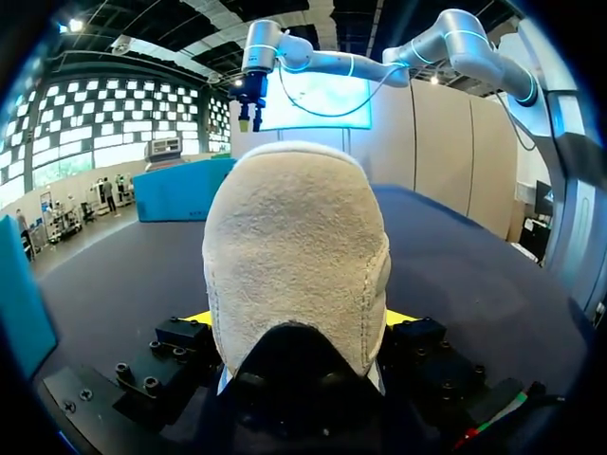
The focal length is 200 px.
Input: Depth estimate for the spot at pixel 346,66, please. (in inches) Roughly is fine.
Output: 20
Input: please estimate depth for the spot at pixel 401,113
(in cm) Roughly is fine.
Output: 169
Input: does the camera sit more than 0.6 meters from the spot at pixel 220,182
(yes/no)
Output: No.
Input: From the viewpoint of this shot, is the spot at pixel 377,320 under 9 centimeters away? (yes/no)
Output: Yes.
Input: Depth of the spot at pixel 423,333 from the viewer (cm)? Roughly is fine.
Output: 6
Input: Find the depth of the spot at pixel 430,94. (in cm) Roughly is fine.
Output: 150
